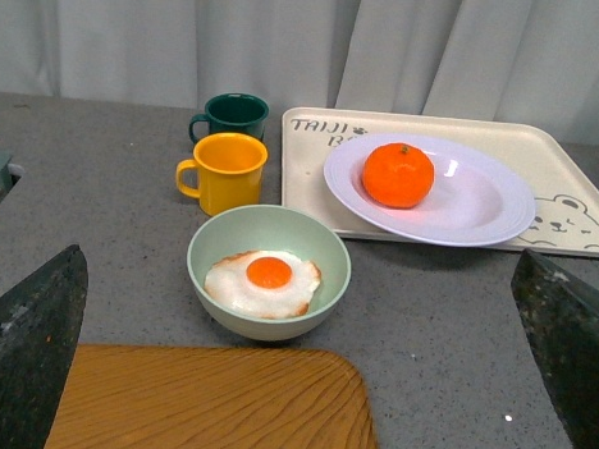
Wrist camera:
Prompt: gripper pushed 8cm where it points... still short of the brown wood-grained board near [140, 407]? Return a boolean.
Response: True

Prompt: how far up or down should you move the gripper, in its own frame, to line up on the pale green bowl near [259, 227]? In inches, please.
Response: 8.5in down

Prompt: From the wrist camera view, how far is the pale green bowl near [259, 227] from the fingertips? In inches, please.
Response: 14.8in

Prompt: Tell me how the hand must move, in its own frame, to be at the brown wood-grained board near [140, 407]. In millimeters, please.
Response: 85mm left / 251mm down / 144mm forward

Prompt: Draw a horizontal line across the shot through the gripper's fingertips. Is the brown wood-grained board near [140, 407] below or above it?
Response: Below

